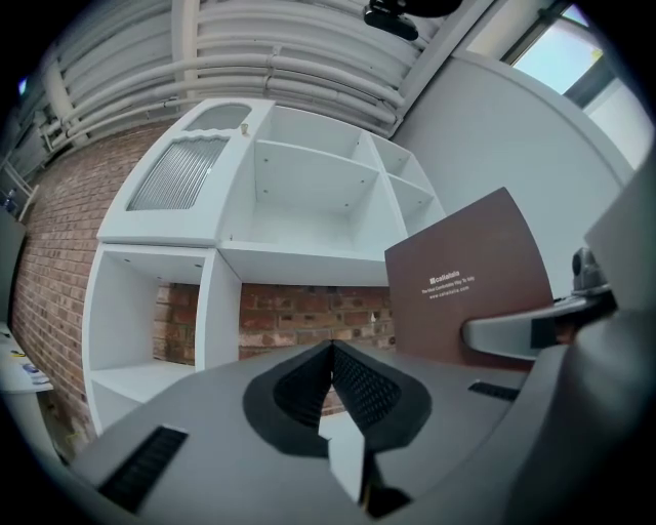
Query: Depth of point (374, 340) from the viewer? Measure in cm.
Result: 56.5 cm
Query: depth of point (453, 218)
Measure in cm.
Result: 13.1 cm
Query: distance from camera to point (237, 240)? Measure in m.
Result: 0.324 m
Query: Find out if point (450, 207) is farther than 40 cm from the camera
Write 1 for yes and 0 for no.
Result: 1
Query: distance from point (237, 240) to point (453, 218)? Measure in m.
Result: 0.389 m
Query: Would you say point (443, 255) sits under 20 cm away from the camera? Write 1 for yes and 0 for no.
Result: 1
